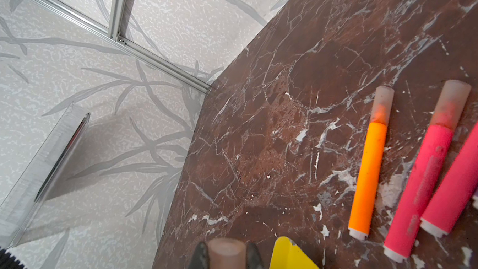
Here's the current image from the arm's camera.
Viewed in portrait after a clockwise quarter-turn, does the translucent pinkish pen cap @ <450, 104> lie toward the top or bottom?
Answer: bottom
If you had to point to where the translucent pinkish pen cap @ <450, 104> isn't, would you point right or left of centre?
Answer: left
